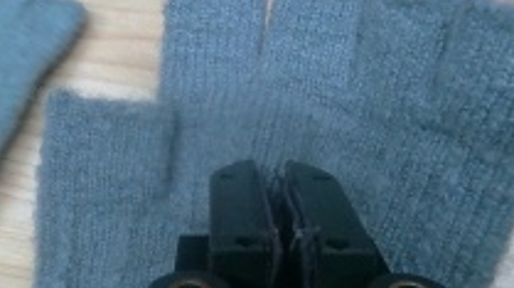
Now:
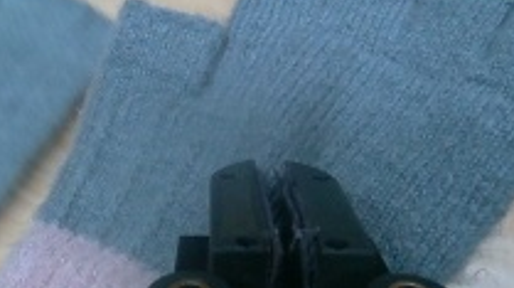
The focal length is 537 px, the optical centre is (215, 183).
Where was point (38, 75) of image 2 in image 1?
out of view
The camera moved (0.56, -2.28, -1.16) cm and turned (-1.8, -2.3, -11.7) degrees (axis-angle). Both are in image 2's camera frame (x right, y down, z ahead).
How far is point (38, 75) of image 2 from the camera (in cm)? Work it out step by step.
Match in image 1: out of view, so can't triangulate
Estimated depth ≈ 21.1 cm
